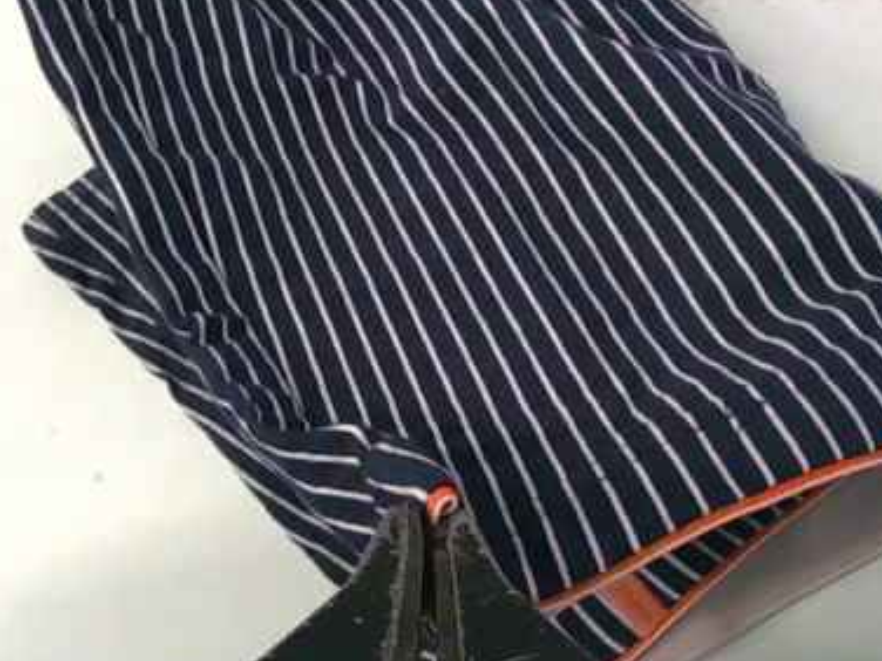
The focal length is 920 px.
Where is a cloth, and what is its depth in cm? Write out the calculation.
Location: (444, 216)
Edges: (218, 449), (700, 20)
Size in pixels = √((700 - 218)² + (449 - 20)²) = 645 px
Actual size ≈ 16.8 cm
Depth = focal length × actual size / size in pixels = 920 × 16.8 / 645 = 24.0 cm
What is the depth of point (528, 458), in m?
0.211
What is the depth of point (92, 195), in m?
0.289
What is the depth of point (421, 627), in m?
0.103
